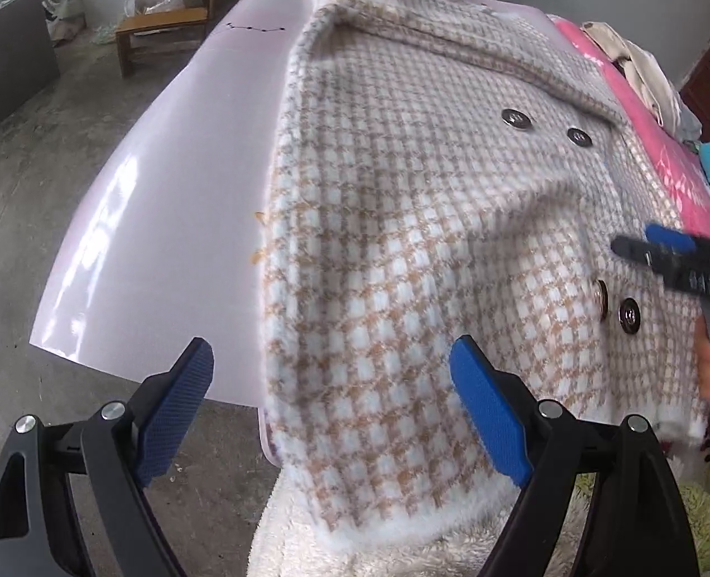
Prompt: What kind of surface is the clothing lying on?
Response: It is lying on a table with a shiny, pale pinkish cover.

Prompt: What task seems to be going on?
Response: Laying out or folding a garment

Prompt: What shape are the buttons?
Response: Round

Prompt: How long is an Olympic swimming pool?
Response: 50 meters

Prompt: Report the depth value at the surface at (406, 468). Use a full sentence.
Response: Looking through the camera, the surface at (406, 468) is about 127 mm away.

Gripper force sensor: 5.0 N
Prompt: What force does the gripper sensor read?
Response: 5.0 N

